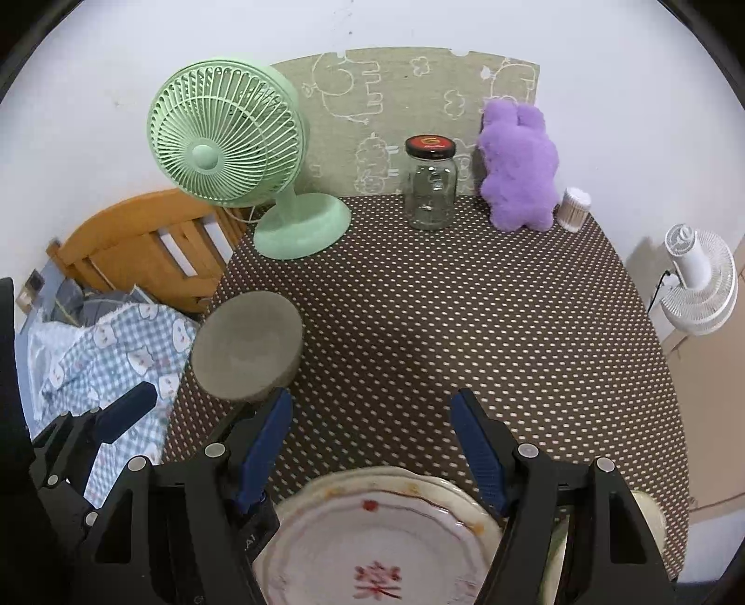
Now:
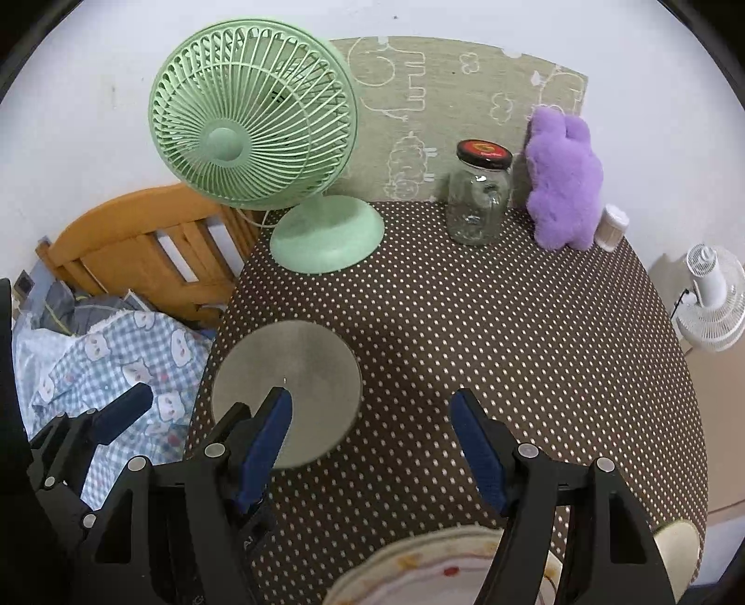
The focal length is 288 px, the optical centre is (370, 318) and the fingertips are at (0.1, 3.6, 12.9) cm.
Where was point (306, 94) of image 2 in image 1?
[260, 115]
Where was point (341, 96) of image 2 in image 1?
[287, 113]
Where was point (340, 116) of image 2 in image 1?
[289, 128]
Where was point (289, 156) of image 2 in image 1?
[252, 163]
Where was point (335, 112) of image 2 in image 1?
[285, 126]
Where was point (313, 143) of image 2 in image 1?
[269, 152]
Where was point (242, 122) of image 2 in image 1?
[216, 140]
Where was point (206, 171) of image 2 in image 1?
[193, 178]
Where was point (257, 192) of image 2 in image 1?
[232, 192]
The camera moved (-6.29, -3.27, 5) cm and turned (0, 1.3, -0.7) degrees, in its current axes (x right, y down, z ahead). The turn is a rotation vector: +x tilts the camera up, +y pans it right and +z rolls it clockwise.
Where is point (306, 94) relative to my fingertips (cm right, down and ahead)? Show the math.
Same point in image 1: (260, 115)
Lens distortion: too large to triangulate
Estimated depth ≈ 16.1 cm
Right of the camera ≈ -4.7 cm
Down from the camera ≈ -16.6 cm
From the fingertips = (right, down, depth) - fingertips = (-4.7, -16.6, 16.1) - (0.1, 3.6, 12.9) = (-4.8, -20.2, 3.2) cm
Between the fingers? no
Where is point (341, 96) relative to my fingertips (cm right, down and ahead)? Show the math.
Same point in image 1: (287, 113)
Lens distortion: too large to triangulate
Estimated depth ≈ 17.4 cm
Right of the camera ≈ -2.3 cm
Down from the camera ≈ -17.3 cm
From the fingertips = (right, down, depth) - fingertips = (-2.3, -17.3, 17.4) - (0.1, 3.6, 12.9) = (-2.4, -20.9, 4.5) cm
Between the fingers? no
